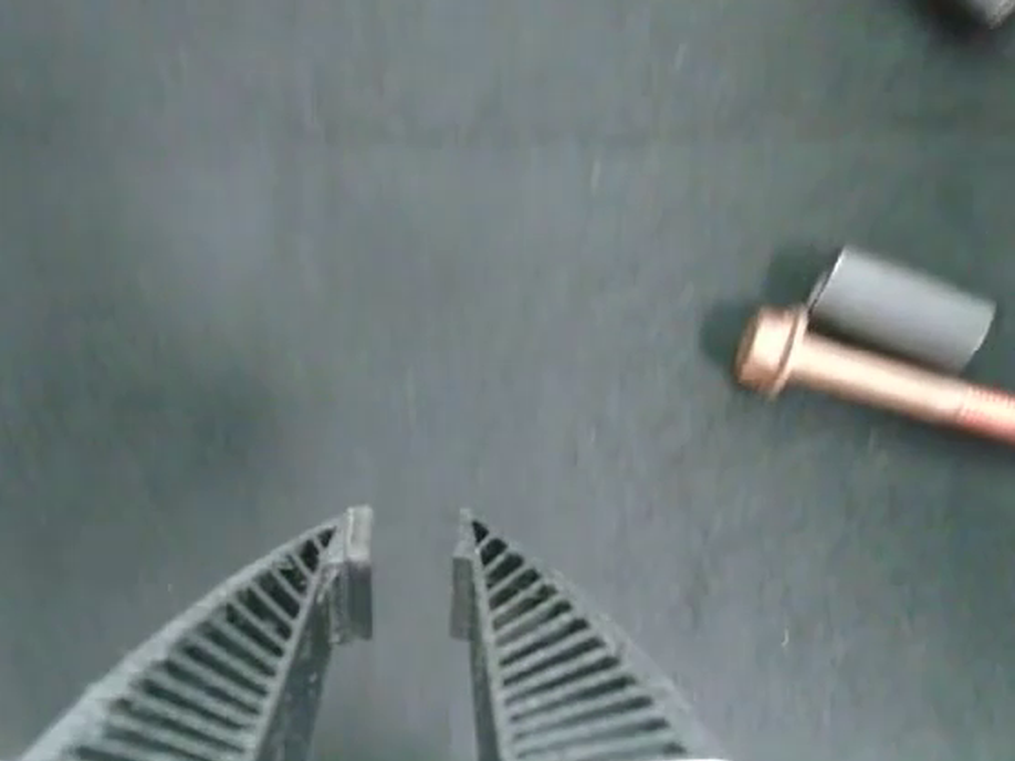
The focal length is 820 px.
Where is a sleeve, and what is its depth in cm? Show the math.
Position in the image: (906, 307)
Endpoints: (885, 351), (914, 271)
Size in pixels = sqrt((914 - 885)^2 + (351 - 271)^2) = 85 px
Physical size ≈ 1.8 cm
Distance = focal length * physical size / size in pixels = 820 * 1.8 / 85 = 17.4 cm
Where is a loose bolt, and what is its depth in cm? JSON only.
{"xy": [878, 384], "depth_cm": 18.2}
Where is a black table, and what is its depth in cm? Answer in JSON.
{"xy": [123, 239], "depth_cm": 22.4}
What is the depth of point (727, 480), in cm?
19.2
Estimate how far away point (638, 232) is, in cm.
20.2
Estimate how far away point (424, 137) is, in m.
0.21
